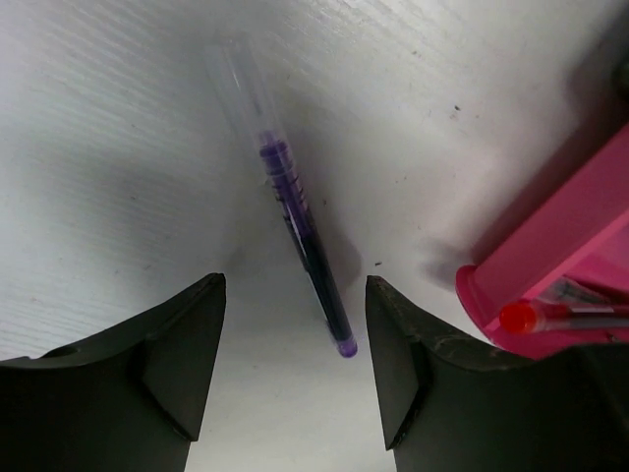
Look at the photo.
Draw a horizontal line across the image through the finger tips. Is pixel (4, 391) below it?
yes
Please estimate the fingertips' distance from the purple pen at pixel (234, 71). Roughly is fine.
8 cm
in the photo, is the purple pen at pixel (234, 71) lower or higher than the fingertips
higher
